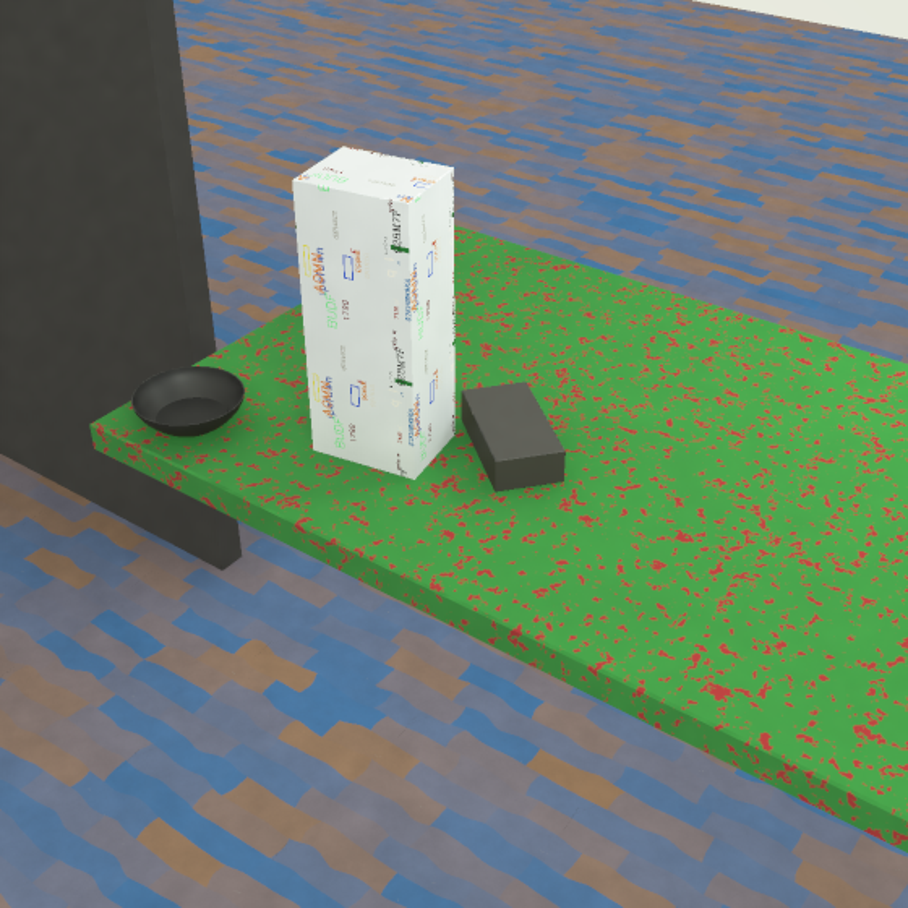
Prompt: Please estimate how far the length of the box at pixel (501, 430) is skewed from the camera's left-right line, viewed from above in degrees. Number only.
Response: 76

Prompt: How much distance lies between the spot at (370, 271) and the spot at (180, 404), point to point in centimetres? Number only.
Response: 27.9

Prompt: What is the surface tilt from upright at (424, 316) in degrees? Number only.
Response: 0

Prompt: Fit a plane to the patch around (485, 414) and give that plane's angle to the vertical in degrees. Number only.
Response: 89

